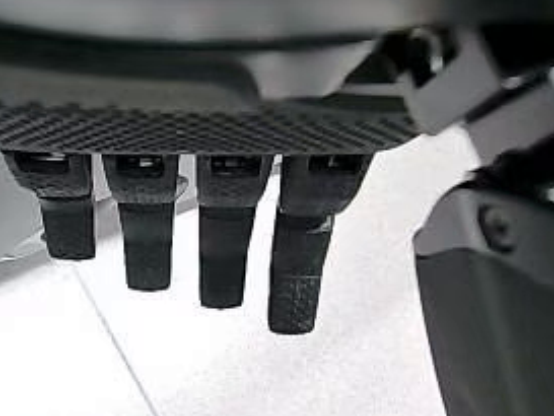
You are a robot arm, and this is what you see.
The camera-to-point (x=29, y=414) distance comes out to 54.4 centimetres.
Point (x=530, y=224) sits 6.3 centimetres from the camera.
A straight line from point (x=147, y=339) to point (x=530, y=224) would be 63.2 centimetres long.
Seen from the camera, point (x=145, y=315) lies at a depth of 66.9 centimetres.
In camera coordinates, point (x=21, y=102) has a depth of 6.4 centimetres.
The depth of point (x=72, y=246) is 15.1 centimetres.
